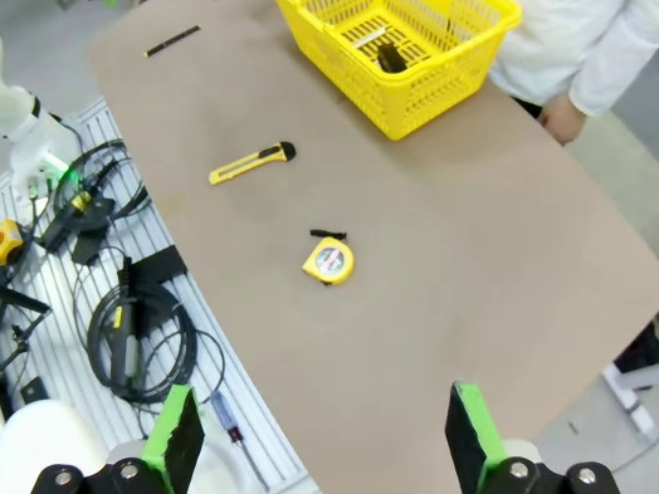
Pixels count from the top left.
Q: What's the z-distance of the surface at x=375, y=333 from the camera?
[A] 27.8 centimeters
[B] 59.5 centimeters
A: B
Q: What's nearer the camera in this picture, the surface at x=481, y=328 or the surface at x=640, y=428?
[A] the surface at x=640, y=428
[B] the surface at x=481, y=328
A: B
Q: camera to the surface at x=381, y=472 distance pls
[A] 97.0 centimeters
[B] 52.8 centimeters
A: B
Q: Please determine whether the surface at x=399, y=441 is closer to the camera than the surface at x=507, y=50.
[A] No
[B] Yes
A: B
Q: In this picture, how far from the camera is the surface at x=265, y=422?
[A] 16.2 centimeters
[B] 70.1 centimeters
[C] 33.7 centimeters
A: B
